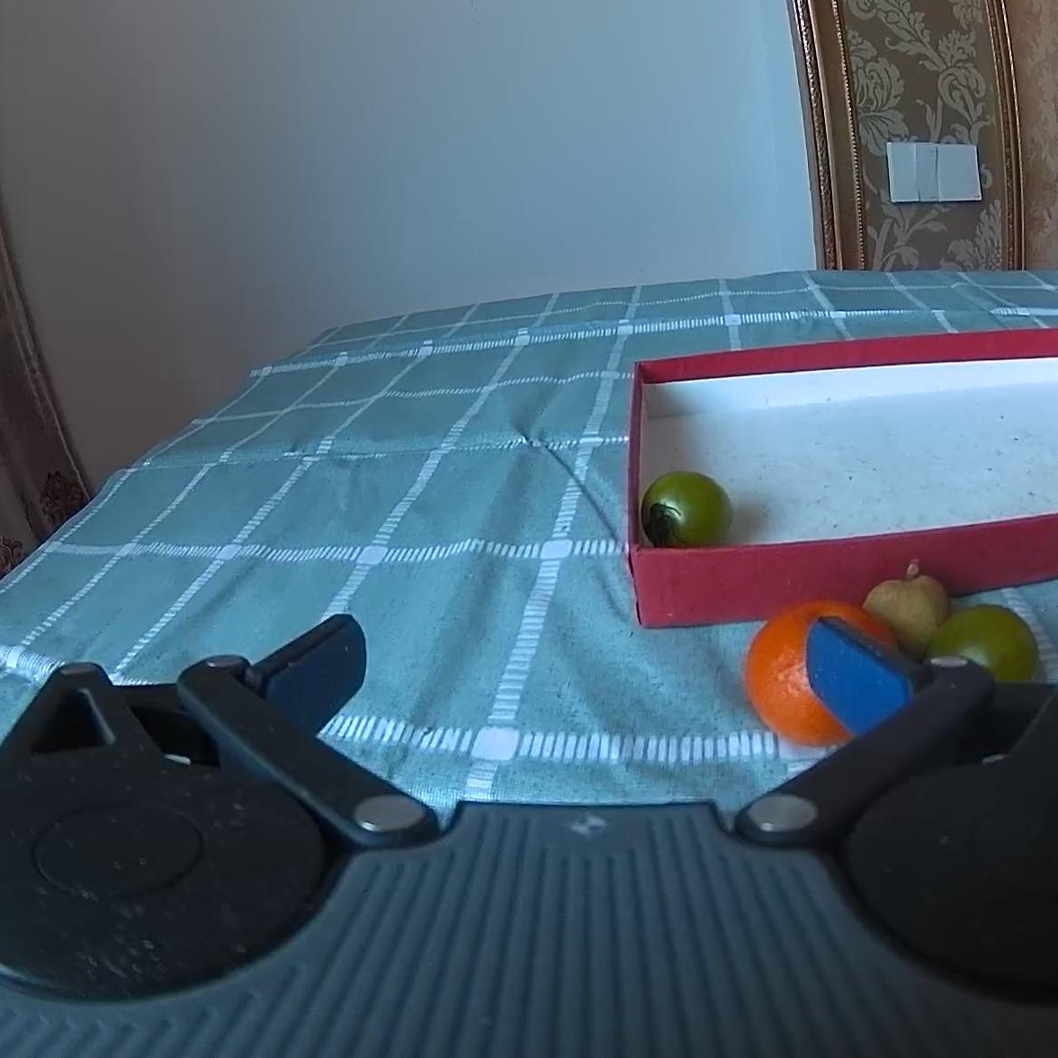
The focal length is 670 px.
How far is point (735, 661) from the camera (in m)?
0.209
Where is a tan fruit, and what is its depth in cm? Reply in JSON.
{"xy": [914, 605], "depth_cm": 18.2}
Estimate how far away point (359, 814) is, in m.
0.060
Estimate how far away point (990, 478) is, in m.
0.274
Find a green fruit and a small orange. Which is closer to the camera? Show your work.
Green fruit: pixel (685, 507), depth ≈ 24.5 cm
Small orange: pixel (775, 677), depth ≈ 16.4 cm
Comparison: 16.4 < 24.5
Closer: small orange
